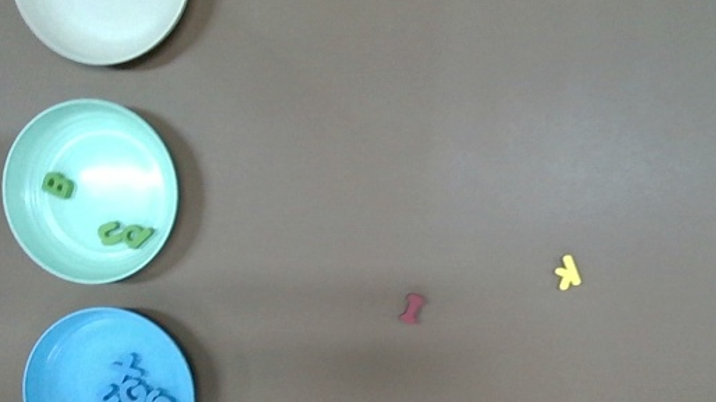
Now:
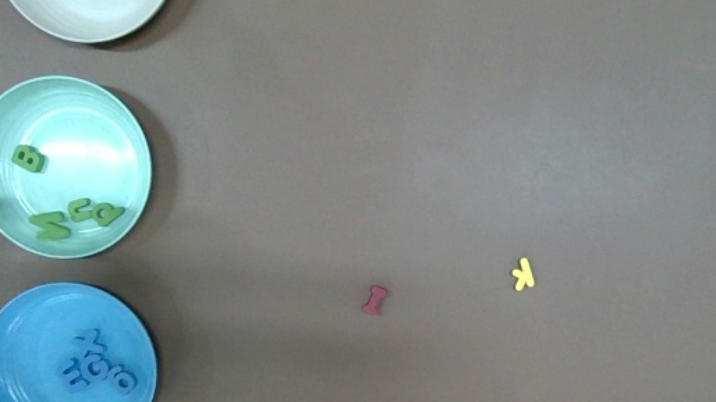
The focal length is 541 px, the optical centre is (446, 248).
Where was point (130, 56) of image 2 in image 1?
[150, 74]
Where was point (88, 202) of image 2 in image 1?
[117, 225]
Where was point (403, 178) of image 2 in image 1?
[434, 179]
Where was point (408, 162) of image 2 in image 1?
[439, 161]
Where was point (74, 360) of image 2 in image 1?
[113, 386]
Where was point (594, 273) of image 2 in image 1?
[643, 267]
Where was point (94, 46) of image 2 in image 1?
[114, 67]
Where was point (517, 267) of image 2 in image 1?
[560, 265]
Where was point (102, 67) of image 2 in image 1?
[124, 88]
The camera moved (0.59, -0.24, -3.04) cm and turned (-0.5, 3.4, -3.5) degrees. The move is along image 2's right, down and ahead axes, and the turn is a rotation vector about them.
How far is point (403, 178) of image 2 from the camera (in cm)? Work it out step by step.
In image 1: (434, 179)
Lens distortion: small
Corrected for the turn = (434, 179) rotated by (0.5, -3.4, 3.5) degrees = (406, 172)
Shift in y = 172 − 178 = -6 px, too small to triangulate
Estimated depth ≈ 60.3 cm
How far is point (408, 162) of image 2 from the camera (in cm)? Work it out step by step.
In image 1: (439, 161)
Lens distortion: small
Corrected for the turn = (439, 161) rotated by (0.5, -3.4, 3.5) degrees = (412, 155)
Shift in y = 155 − 162 = -7 px, too small to triangulate
Estimated depth ≈ 60.2 cm
